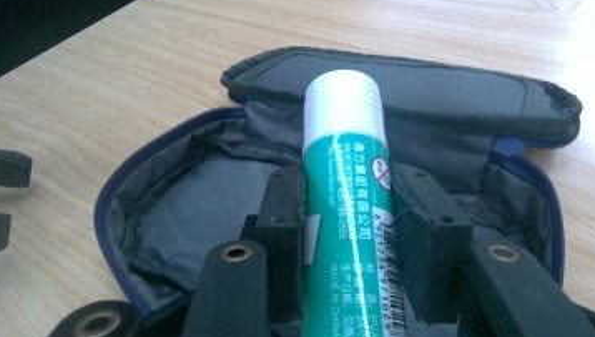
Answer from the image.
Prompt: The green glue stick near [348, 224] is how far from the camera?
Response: That's 3.4 inches.

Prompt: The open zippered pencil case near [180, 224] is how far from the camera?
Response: That's 8.3 inches.

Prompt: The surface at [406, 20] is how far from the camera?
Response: That's 13.3 inches.

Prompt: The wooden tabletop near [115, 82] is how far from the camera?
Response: That's 13.7 inches.

